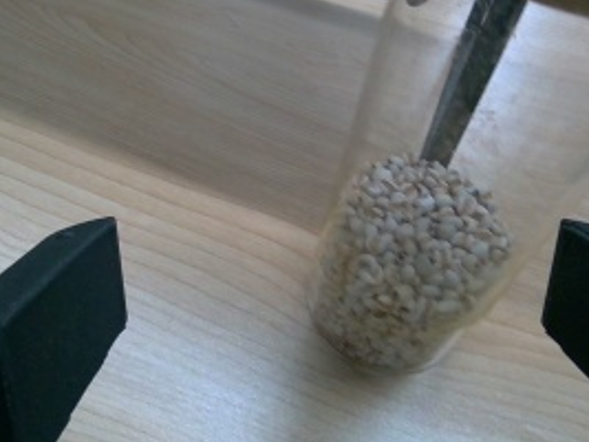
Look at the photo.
<question>Could you figure out which of the surface at 440,396 and the jar at 420,268 is farther away? Use a full sentence.</question>
<answer>Out of the surface at 440,396 and the jar at 420,268, the one further from the camera is the surface at 440,396.</answer>
<question>Judge whether the surface at 124,32 lies more than 0.2 metres away from the camera. (yes/no)</question>
<answer>Yes</answer>
<question>Given 0.3 metres, is the surface at 534,206 nearer the camera than that? (yes/no)</question>
<answer>Yes</answer>
<question>From where this photo was taken, how far away is the surface at 515,348? Give it in metres. Roughly is fine. Use a full sentence.</question>
<answer>From the lens, the surface at 515,348 is about 0.20 metres away.</answer>
<question>Say the depth of the surface at 519,51. Give it in metres. Roughly is fine. Use a full sentence.</question>
<answer>The photo places the surface at 519,51 at a depth of 0.10 metres.</answer>
<question>So how far away from us is the surface at 479,295 in this picture? Give it in metres. Roughly is fine. Use a full sentence.</question>
<answer>From where the picture was taken, the surface at 479,295 is about 0.15 metres away.</answer>
